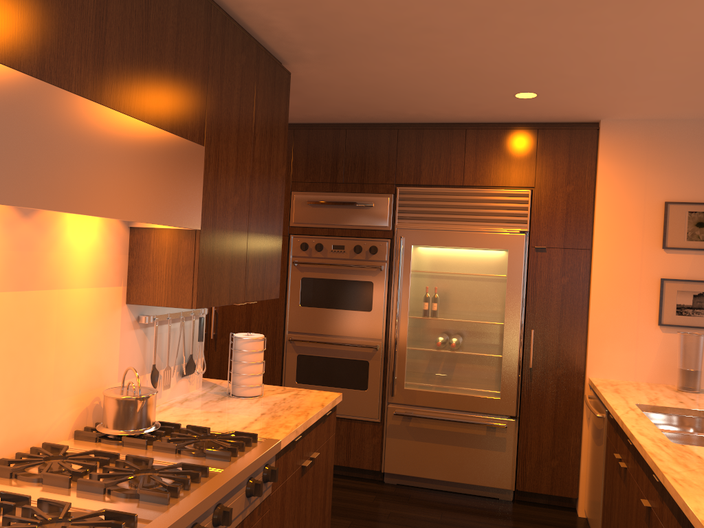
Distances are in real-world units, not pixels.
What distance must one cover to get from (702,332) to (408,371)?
1893 mm

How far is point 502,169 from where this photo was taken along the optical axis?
415 cm

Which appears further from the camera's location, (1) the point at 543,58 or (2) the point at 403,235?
(2) the point at 403,235

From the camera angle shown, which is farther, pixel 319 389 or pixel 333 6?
pixel 319 389

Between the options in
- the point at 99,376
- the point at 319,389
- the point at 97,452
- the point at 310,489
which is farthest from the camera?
the point at 319,389

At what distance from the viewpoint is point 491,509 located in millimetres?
4030

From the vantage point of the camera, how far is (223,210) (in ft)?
8.25

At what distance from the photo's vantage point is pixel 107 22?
1738 millimetres

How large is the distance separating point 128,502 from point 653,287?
341cm

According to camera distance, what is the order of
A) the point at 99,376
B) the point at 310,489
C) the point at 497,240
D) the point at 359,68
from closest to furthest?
the point at 99,376, the point at 310,489, the point at 359,68, the point at 497,240

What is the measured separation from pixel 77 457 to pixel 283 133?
1.85 metres

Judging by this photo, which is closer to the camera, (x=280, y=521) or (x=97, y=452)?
(x=97, y=452)

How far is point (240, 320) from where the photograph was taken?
15.1 ft

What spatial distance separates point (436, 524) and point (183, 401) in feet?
6.21

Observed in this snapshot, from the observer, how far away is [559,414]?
13.3 feet

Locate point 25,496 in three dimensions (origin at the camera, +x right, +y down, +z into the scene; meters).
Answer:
(-0.83, 0.59, 1.56)

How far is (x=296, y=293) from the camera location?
449cm

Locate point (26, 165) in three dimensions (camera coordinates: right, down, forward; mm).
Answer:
(-785, -238, 1471)

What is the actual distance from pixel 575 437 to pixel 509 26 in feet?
8.97

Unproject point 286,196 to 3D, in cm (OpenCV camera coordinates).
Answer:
(-49, -50, 453)

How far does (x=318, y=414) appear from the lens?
107 inches

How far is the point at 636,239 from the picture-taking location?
391 centimetres

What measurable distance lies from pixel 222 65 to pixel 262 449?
148 cm
